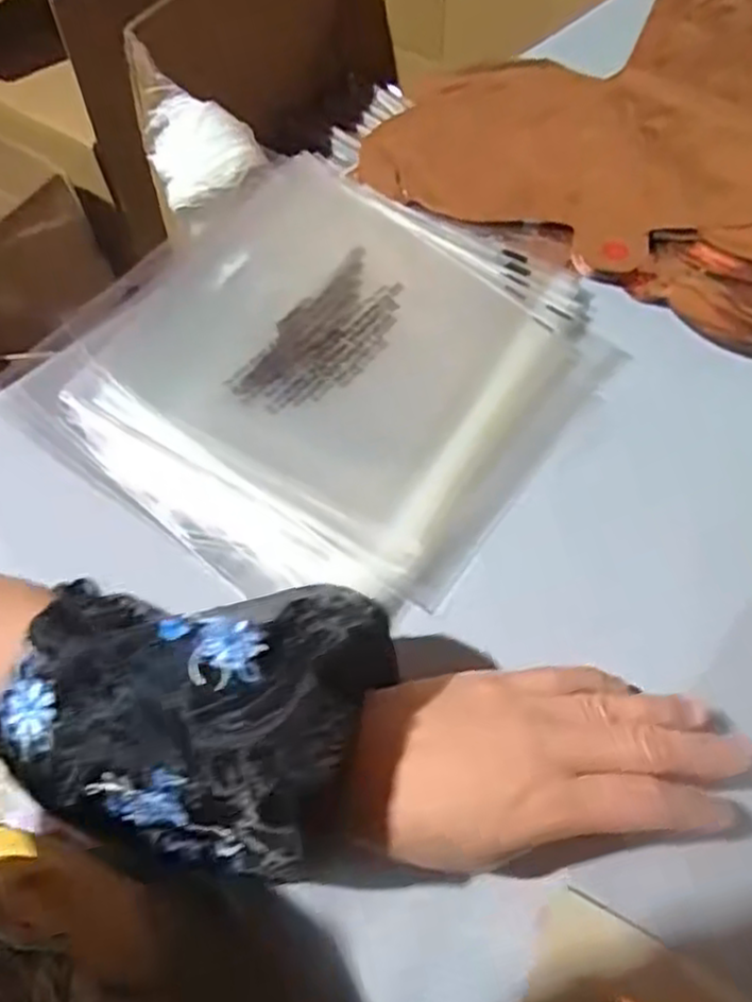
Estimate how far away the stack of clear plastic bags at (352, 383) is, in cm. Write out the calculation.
Edge pixels: (173, 256), (507, 506)
Actual span ≈ 24.0 cm
Span in pixels = √((507 - 173)² + (506 - 256)²) = 417 px
Focal length ≈ 770 px
Distance from the camera = focal length · actual span / span in pixels = 770 · 24.0 / 417 = 44.3 cm
